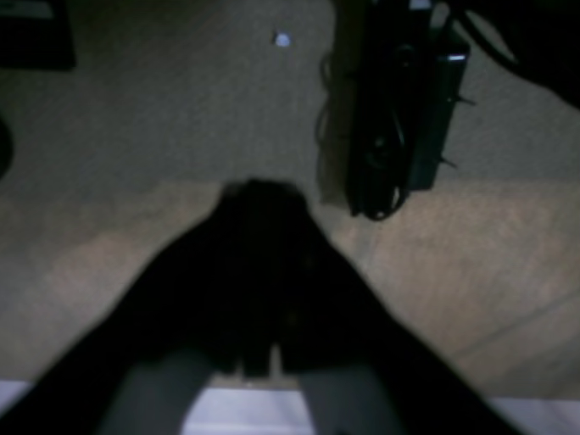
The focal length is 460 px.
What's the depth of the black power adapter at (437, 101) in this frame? around 0.594 m
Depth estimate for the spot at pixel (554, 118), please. around 0.702 m
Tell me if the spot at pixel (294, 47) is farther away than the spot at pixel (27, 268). no
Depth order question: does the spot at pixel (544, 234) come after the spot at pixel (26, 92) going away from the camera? yes
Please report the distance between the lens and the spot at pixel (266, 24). around 0.598 m
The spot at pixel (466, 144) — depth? around 0.721 m
